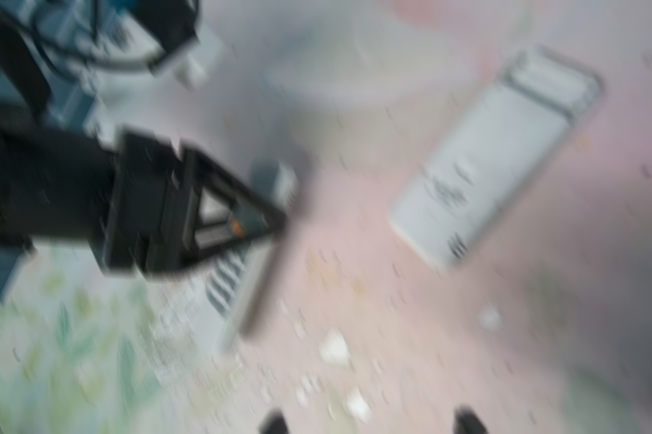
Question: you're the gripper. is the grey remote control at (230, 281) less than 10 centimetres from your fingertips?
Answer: no

